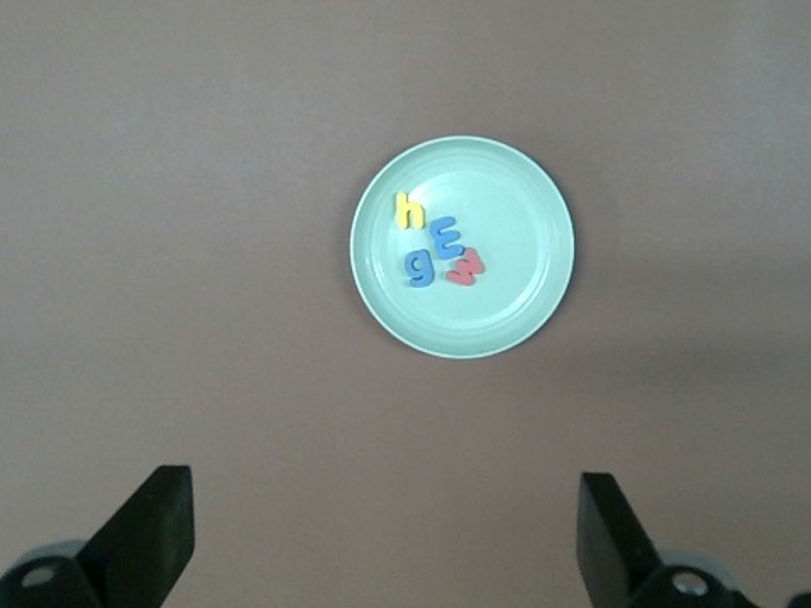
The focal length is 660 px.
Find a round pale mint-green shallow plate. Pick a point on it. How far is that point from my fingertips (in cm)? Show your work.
Where the fingertips would meet: pixel (387, 504), depth ≈ 16.4 cm
Round pale mint-green shallow plate: pixel (512, 214), depth ≈ 59.9 cm
Forward = object depth − fingertip depth = 59.9 − 16.4 = 43.5 cm
Right of the fingertips ≈ 8.6 cm
Down from the fingertips ≈ -10.0 cm
Distance = √(forward² + right² + down²) = √(43.5² + 8.6² + (-10.0)²) = 45.5 cm
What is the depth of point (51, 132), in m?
0.62
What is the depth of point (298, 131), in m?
0.61
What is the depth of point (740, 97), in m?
0.59
